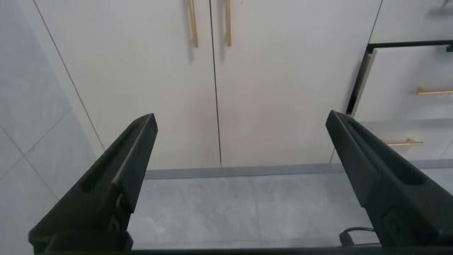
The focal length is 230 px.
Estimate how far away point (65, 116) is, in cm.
62.4
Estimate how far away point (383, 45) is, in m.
0.589
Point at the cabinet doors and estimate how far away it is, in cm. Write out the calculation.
Position in the image: (209, 64)
Endpoints: (75, 86), (214, 79)
Size in the image = √((214 - 75)² + (86 - 79)²) = 139 px
Physical size ≈ 37.1 cm
Depth = focal length × physical size / size in the image = 230 × 37.1 / 139 = 61.4 cm
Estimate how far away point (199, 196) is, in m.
0.897
